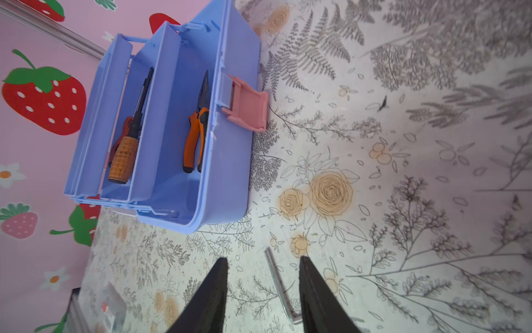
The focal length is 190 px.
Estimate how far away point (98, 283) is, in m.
0.48
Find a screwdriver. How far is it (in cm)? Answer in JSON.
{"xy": [122, 163], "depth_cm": 26.4}
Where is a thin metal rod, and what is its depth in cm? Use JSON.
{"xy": [294, 318], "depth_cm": 16.7}
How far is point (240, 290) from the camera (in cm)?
21.0
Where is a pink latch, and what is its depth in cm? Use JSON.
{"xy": [246, 113], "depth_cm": 22.0}
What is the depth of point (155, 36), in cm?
27.9
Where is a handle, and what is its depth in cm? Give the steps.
Location: (191, 142)
Edge pixels: (187, 173), (195, 112)
Span in pixels = √((195 − 187)² + (173 − 112)²) = 62 px
Real span ≈ 9.5 cm
Distance from the camera = focal length × real span ÷ span in pixels = 190 × 9.5 ÷ 62 = 29.1 cm
